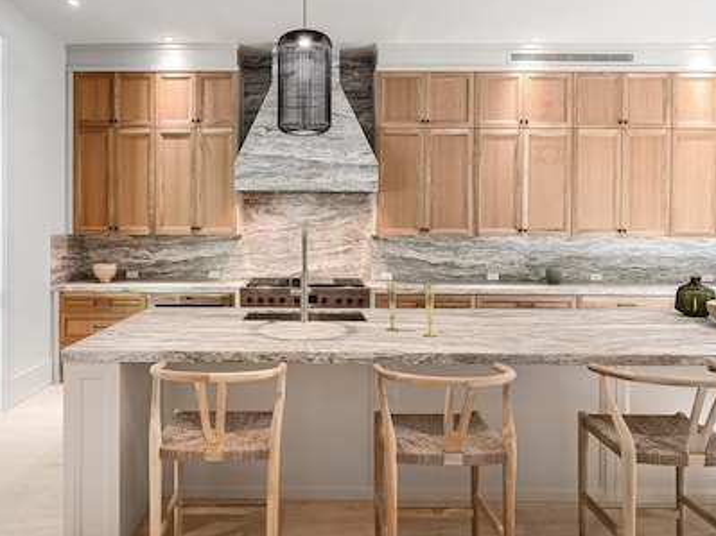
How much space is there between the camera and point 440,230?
488cm

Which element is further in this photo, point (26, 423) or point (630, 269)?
point (630, 269)

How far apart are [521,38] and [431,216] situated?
1620 mm

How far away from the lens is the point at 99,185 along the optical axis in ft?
15.6

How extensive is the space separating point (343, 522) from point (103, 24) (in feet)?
12.7

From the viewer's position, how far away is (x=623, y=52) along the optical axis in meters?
4.79

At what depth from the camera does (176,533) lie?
2.29m

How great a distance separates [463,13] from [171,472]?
3486mm

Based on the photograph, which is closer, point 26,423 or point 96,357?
point 96,357

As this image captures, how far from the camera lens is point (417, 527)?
2534 millimetres

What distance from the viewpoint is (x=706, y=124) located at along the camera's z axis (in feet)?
16.0

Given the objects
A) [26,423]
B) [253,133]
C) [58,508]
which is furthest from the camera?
[253,133]

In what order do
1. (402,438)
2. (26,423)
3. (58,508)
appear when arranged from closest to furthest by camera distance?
1. (402,438)
2. (58,508)
3. (26,423)

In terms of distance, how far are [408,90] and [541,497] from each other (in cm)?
332

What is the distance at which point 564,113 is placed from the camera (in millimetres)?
4848

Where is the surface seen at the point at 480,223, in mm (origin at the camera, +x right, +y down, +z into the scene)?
(1040, -397, 4887)

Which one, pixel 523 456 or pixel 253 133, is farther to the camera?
pixel 253 133

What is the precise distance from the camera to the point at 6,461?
3110 millimetres

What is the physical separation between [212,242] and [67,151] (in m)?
1.47

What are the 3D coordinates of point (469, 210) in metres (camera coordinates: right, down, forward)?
(0.95, -0.50, 4.88)

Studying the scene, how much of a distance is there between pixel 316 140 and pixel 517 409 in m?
2.81

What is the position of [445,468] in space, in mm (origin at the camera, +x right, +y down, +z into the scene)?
(400, 920, 2695)

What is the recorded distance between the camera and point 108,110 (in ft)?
15.3
